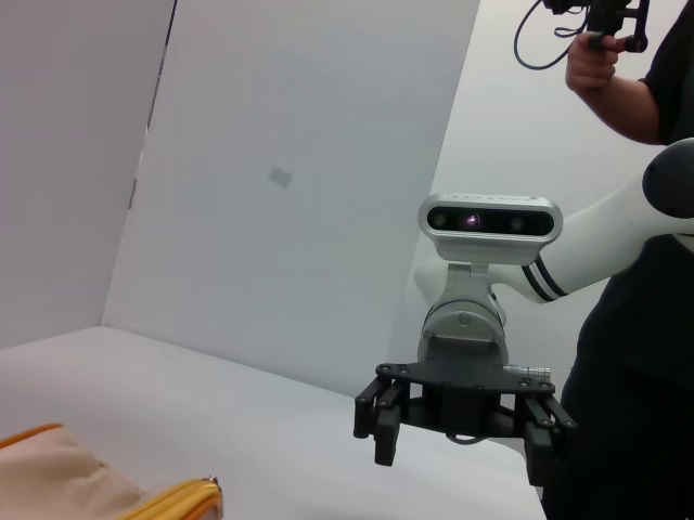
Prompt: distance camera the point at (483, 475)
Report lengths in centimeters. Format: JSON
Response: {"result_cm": 73.4}

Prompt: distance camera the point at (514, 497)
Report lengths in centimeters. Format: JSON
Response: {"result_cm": 68.9}

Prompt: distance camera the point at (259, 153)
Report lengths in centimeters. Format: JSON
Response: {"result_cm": 91.6}

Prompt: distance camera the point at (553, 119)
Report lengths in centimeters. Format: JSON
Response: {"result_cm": 168.3}

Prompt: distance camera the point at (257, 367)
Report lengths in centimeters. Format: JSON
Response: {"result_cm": 92.4}

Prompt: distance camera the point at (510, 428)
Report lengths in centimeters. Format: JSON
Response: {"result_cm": 39.6}

